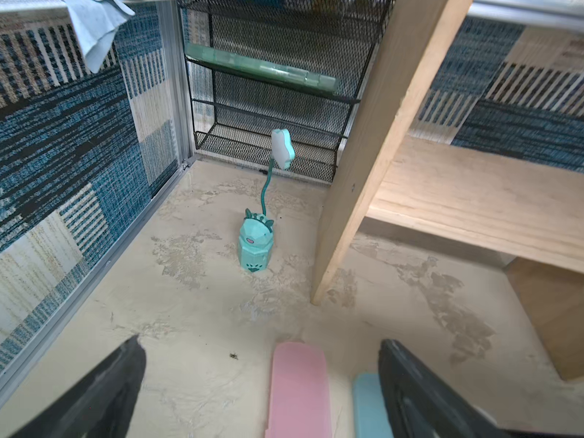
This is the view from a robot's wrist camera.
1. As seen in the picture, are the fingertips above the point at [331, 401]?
yes
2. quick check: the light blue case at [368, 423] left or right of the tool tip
right
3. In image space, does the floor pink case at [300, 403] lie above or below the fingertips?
below
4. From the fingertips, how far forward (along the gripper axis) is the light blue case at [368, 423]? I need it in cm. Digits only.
9.9
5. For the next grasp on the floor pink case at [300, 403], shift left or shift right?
right
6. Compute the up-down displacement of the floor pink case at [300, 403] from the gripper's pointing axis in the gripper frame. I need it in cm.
26.0 down
